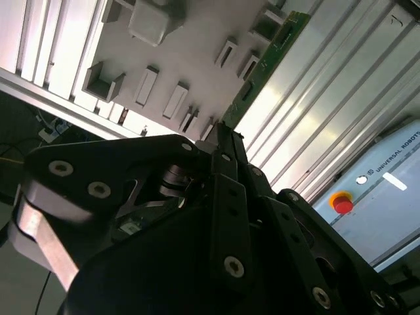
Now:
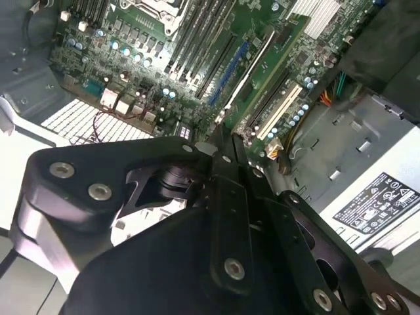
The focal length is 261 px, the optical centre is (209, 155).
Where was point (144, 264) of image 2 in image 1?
on the gripper
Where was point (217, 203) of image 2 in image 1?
on the gripper
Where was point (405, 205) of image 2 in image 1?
out of view
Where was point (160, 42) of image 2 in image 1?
out of view
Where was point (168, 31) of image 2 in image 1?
out of view
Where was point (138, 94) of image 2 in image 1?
out of view
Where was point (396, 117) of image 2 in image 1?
out of view
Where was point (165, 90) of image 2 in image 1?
out of view
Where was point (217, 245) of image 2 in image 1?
on the gripper
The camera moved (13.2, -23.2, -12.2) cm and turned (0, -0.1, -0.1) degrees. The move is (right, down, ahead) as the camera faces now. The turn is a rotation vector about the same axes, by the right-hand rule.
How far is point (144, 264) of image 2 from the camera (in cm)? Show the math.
Match in image 1: it moves with the camera, so can't triangulate
Depth ≈ 6.4 cm
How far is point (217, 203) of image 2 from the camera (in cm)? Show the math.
Match in image 1: it moves with the camera, so can't triangulate
Depth ≈ 8.7 cm
